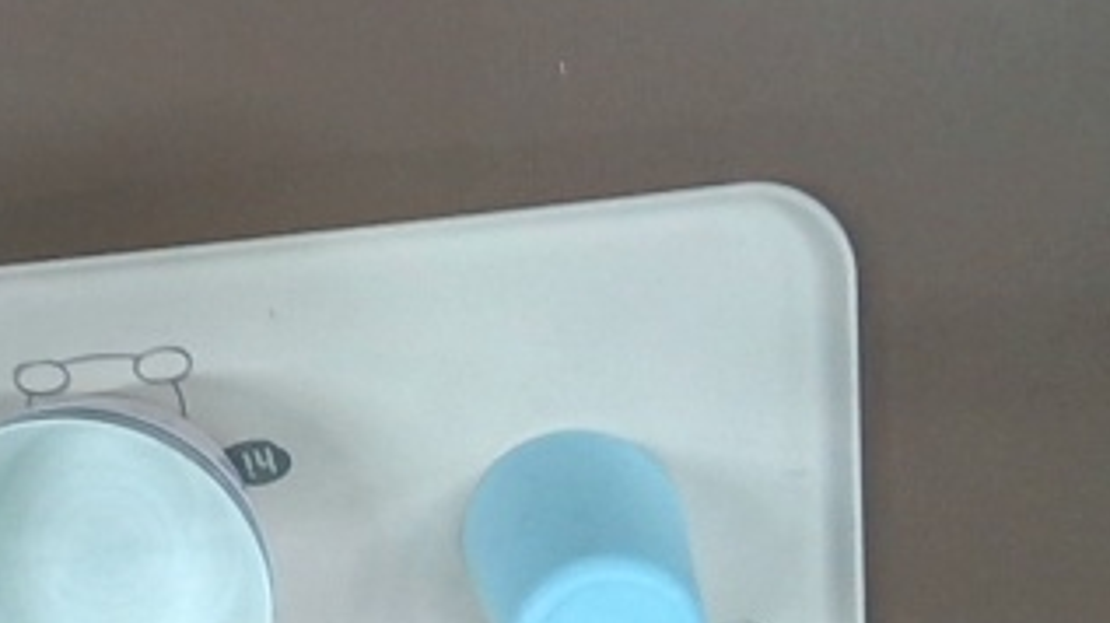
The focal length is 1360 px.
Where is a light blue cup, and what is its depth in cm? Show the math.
Location: (576, 526)
Edge pixels: (492, 615), (688, 550)
Apparent size = √((688 - 492)² + (615 - 550)²) = 206 px
Physical size ≈ 6.0 cm
Distance from the camera = focal length × physical size / apparent size = 1360 × 6.0 / 206 = 39.6 cm
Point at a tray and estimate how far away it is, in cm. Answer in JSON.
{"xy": [365, 365], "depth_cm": 44.9}
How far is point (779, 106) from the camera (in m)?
0.429
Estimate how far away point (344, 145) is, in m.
0.432
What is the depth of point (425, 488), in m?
0.461
